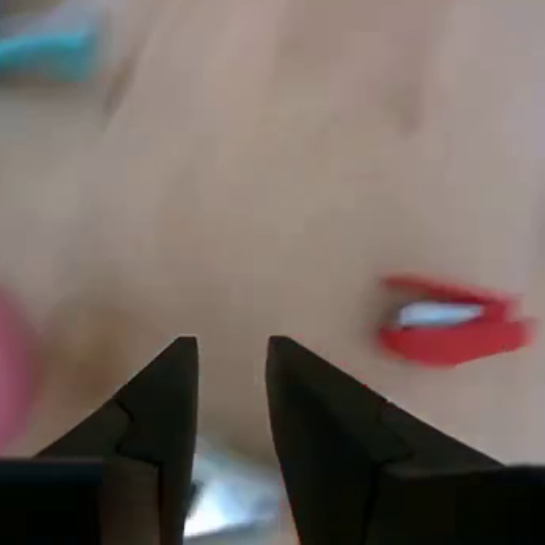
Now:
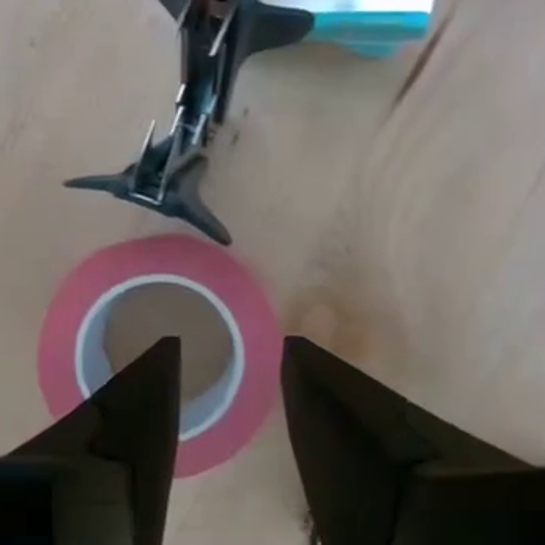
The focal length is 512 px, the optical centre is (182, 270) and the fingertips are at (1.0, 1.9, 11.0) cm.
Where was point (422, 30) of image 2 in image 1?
[87, 49]
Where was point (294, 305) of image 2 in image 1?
[53, 320]
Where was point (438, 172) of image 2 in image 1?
[159, 171]
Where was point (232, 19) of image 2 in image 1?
out of view
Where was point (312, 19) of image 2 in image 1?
out of view
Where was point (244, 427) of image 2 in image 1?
out of view
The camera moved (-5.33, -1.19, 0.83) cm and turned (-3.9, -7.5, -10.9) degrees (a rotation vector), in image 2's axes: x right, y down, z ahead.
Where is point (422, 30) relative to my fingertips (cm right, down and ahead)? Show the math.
Match in image 1: (87, 49)
Lens distortion: small
Without the rotation = (87, 49) rotated by (3.9, 7.5, 10.9) degrees = (200, 1)
Parallax in x = 200 - 422 = -222 px
Pixels from centre = 200 - 182 = 18 px
Depth = (focal length * move right - pixels from centre * move ahead) / parallax = (512 * (-5.33) - 18 * 0.83) / (-222) = (-2728.96 - 14.94) / (-222) = -2743.9 / (-222) = 12.4 cm
Right of the camera = (x - centre x) * depth / focal length = (422 - 182) * 12.4 / 512 = 5.8 cm
Down from the camera = (y - centre y) * depth / focal length = (30 - 270) * 12.4 / 512 = -5.8 cm
From the fingertips = (right, down, depth) - fingertips = (5.8, -5.8, 12.4) - (1.0, 1.9, 11.0) = (4.8, -7.7, 1.4) cm
Between the fingers? no
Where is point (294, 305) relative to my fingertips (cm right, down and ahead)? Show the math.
Match in image 1: (53, 320)
Lens distortion: small
Without the rotation = (53, 320) rotated by (3.9, 7.5, 10.9) degrees = (119, 266)
Parallax in x = 119 - 294 = -175 px
Pixels from centre = 119 - 182 = -63 px
Depth = (focal length * move right - pixels from centre * move ahead) / parallax = (512 * (-5.33) - (-63) * 0.83) / (-175) = (-2728.96 - (-52.29)) / (-175) = -2676.67 / (-175) = 15.3 cm
Right of the camera = (x - centre x) * depth / focal length = (294 - 182) * 15.3 / 512 = 3.3 cm
Down from the camera = (y - centre y) * depth / focal length = (305 - 270) * 15.3 / 512 = 1.0 cm
From the fingertips = (right, down, depth) - fingertips = (3.3, 1.0, 15.3) - (1.0, 1.9, 11.0) = (2.3, -0.9, 4.3) cm
Between the fingers? no
